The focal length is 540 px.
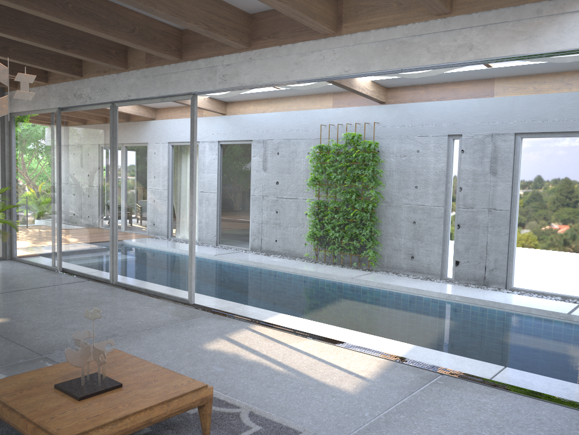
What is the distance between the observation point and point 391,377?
15.3ft

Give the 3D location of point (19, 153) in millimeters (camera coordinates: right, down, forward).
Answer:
(-4945, -1167, 9862)

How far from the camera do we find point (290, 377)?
463cm

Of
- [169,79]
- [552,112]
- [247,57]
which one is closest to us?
[247,57]

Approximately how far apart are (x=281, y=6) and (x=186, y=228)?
337 cm

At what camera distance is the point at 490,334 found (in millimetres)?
6281

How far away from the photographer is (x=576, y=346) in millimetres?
5900

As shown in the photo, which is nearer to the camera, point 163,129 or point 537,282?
point 163,129

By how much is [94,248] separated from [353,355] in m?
5.05

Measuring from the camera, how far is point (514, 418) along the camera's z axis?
393cm

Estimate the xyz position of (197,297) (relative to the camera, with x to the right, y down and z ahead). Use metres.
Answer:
(-1.28, 1.12, 7.50)

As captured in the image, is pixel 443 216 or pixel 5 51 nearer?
pixel 5 51

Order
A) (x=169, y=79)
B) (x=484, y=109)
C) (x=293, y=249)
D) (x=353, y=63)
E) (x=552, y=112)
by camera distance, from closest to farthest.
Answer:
1. (x=353, y=63)
2. (x=169, y=79)
3. (x=552, y=112)
4. (x=484, y=109)
5. (x=293, y=249)

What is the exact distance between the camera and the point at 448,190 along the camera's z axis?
9.11 m

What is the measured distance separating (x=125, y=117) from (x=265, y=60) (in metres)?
2.90

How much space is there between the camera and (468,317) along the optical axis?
23.1ft

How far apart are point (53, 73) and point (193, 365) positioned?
6146 mm

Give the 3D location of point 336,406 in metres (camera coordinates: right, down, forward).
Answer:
(0.36, 1.43, 4.05)

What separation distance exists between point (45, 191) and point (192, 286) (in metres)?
3.94

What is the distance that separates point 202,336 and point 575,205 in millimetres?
5795

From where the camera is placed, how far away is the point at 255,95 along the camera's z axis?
1144 cm

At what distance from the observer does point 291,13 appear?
15.9 feet

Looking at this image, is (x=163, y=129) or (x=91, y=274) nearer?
(x=163, y=129)
